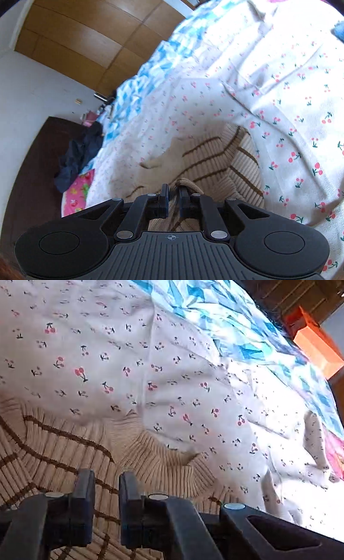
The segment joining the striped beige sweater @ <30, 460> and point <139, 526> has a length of 188 mm.
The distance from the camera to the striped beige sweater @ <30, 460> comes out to 263 mm.
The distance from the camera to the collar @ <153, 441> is 377 mm.
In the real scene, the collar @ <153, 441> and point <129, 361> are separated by 125 mm, point to point.
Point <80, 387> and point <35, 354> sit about 62 mm from each other.
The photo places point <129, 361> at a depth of 447 mm.
